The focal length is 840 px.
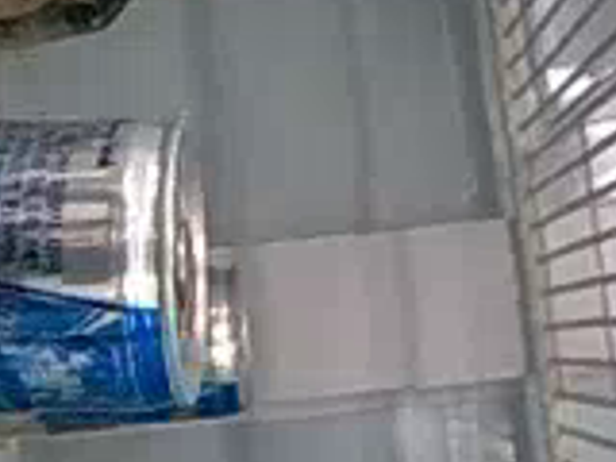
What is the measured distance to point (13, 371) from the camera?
12.9cm

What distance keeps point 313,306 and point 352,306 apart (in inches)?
0.78

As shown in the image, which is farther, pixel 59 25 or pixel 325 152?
pixel 325 152

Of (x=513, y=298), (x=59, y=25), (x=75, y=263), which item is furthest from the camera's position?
(x=513, y=298)

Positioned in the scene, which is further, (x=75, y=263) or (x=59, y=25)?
(x=59, y=25)

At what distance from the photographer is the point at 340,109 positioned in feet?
1.532

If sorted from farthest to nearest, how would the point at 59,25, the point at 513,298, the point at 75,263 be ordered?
the point at 513,298 → the point at 59,25 → the point at 75,263

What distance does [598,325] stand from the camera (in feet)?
1.154

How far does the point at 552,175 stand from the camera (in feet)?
1.297

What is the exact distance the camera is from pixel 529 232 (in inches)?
16.90

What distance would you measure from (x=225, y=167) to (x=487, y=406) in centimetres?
19.1

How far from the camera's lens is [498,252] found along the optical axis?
1.438 ft

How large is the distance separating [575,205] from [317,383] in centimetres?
15.4

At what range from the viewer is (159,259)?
0.428 feet

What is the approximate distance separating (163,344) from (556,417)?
0.328 meters

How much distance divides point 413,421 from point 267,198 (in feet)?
0.472

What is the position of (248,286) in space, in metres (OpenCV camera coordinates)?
(-0.032, 0.030, 0.438)

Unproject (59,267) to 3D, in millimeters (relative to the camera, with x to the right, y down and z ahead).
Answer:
(-38, 6, 127)

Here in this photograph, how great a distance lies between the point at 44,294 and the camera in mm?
128

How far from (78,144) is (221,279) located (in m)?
0.143

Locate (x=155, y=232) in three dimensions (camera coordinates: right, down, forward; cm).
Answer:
(-2.4, 0.0, 13.1)

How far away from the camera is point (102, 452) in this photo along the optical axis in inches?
17.40

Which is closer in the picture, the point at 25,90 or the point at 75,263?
the point at 75,263
